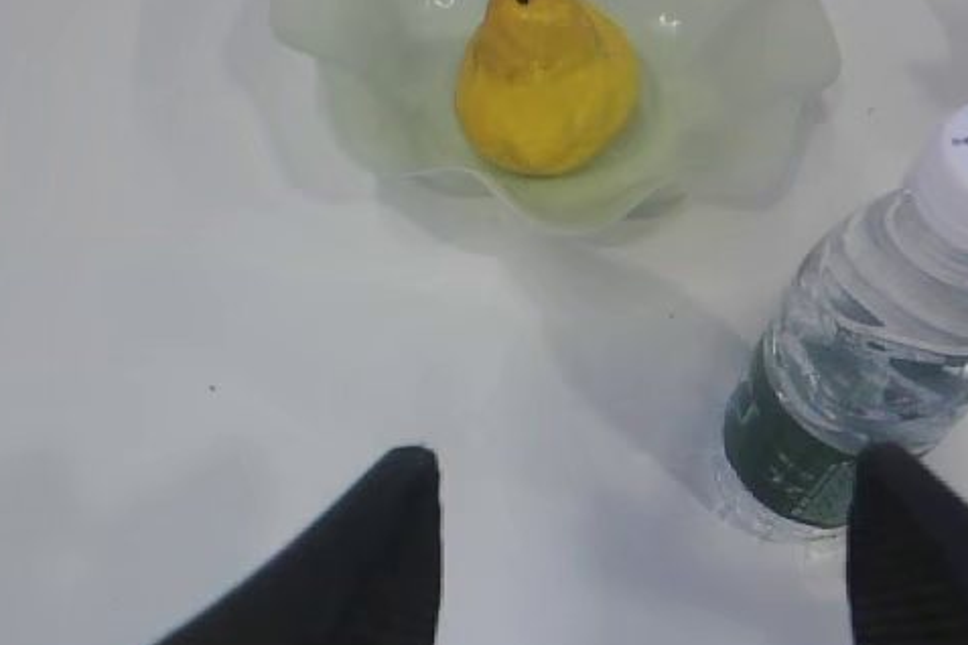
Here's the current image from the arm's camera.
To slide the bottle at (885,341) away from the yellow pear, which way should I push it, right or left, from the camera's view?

right

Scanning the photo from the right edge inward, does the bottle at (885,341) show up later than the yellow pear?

no

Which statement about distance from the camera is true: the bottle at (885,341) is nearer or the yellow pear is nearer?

the bottle is nearer

